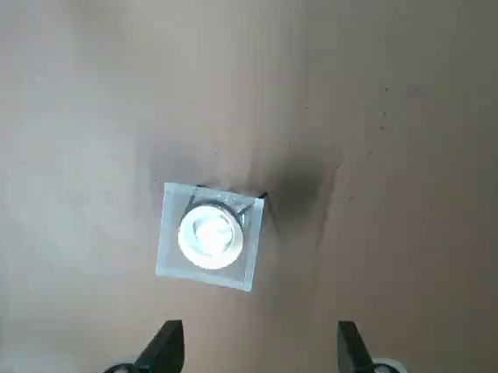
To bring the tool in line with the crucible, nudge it left.
